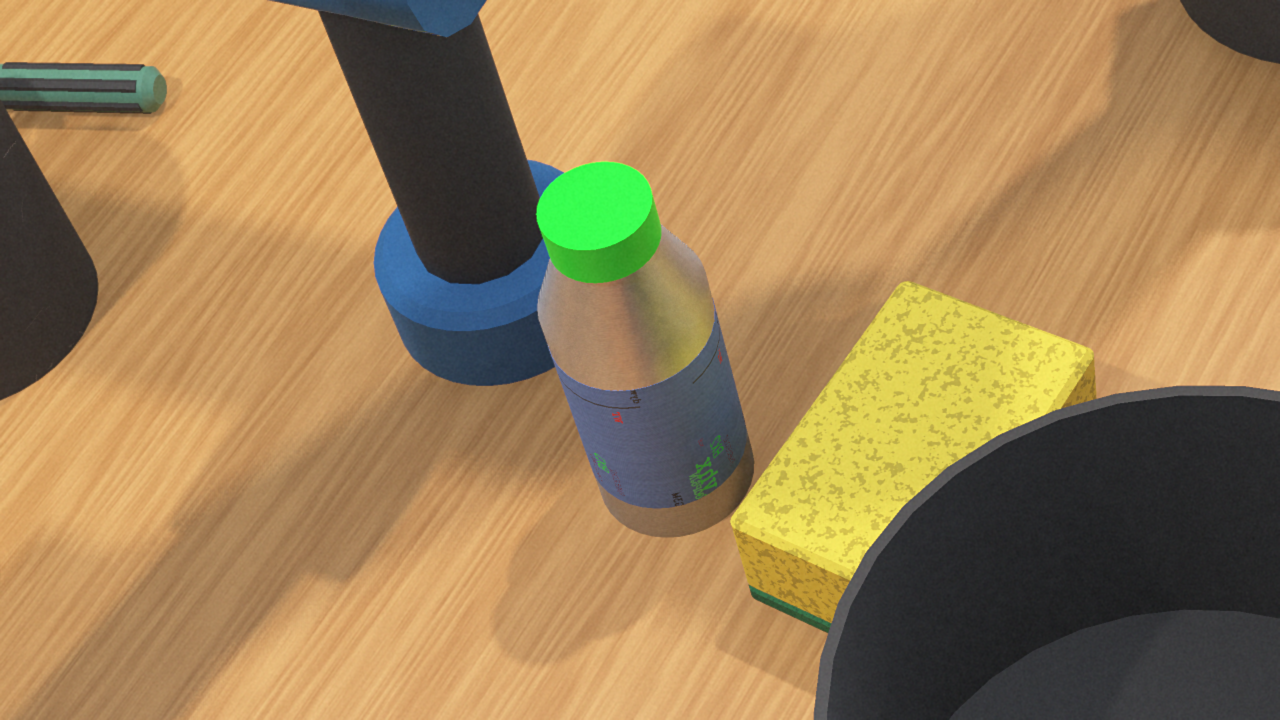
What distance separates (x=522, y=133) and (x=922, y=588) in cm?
27.6

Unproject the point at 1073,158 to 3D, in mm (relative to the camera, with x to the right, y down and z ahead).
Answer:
(136, -63, 724)

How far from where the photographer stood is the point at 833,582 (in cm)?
60.7

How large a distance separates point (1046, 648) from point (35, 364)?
0.338 metres

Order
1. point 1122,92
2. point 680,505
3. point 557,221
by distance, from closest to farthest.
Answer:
point 557,221, point 680,505, point 1122,92

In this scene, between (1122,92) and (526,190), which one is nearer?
(526,190)

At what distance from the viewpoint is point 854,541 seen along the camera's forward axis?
0.605 m

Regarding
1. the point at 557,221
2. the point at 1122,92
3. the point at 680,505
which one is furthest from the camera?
the point at 1122,92

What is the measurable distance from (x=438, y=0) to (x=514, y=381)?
0.149m

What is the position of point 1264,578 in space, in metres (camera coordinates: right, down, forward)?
(0.160, 0.056, 0.595)

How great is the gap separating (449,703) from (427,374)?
119mm

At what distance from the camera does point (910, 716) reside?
0.584 m

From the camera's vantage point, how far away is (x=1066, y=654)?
612 mm

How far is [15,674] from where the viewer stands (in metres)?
0.678

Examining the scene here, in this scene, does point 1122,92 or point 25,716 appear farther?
point 1122,92

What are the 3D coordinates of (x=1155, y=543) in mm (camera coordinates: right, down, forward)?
(131, 47, 590)

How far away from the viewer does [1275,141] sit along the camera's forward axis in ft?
2.337

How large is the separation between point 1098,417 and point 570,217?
14.1 centimetres

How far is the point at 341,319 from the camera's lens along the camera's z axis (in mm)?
741

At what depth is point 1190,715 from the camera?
0.594 m

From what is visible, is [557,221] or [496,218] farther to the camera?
[496,218]

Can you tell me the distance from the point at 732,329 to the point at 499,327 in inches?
2.88

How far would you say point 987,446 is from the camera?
21.51 inches
